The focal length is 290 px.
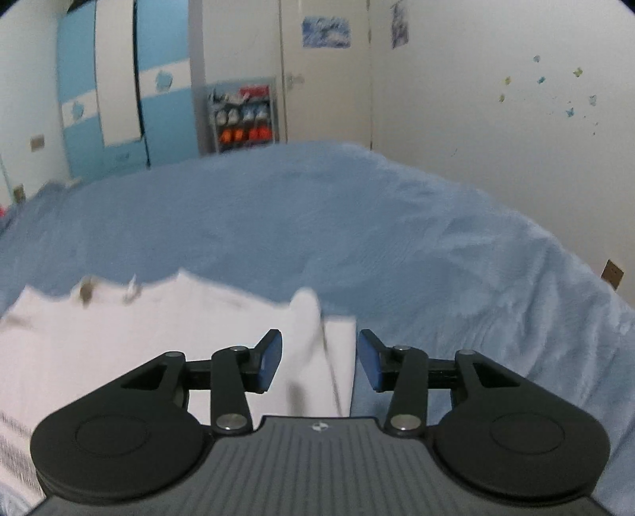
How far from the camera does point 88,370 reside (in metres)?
0.202

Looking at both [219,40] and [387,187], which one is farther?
[219,40]

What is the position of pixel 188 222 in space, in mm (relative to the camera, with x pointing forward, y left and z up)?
(466, 222, 76)

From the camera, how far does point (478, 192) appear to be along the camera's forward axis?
428 mm

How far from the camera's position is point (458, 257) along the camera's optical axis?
0.284 meters

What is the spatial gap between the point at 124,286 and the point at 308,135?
2225 mm

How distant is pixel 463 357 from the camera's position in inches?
3.30

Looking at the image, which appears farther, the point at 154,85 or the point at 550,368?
the point at 154,85

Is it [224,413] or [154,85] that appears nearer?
[224,413]

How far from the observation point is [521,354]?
17.5cm

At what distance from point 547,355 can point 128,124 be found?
2233 mm

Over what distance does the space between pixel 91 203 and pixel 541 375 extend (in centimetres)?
103.2

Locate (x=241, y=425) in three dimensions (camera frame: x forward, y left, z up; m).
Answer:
(0.056, 0.017, -0.034)

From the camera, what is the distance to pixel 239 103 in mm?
1932

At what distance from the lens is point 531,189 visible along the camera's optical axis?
957mm

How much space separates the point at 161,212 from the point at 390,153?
198.2cm

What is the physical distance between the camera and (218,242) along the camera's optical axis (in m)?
0.392
